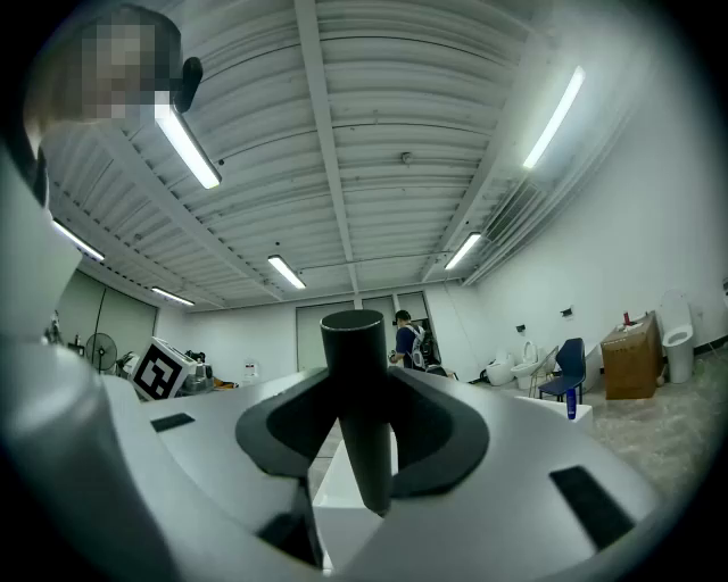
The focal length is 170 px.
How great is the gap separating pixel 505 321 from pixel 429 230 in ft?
9.174

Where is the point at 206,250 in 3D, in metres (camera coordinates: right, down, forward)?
(-2.531, -0.593, 2.138)

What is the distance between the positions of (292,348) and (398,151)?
4.230 meters

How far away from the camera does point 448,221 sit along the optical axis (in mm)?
2430

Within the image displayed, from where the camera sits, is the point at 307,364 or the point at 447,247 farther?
the point at 307,364

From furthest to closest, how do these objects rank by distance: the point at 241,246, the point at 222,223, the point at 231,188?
the point at 241,246, the point at 222,223, the point at 231,188

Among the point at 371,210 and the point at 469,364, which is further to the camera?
the point at 469,364

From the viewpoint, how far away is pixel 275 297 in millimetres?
3817

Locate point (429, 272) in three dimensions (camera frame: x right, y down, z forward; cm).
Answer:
(143.4, -33.9, 363.4)

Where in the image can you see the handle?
(357,398)

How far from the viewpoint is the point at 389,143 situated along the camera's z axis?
4.272ft

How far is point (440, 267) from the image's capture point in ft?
12.560

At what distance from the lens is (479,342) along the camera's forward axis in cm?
367.8

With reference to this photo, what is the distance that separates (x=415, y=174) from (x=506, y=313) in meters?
3.513

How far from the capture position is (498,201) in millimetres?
2018

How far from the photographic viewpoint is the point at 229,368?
3.542m

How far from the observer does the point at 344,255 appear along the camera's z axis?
300.4 cm

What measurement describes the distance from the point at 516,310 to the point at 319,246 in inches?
159.97
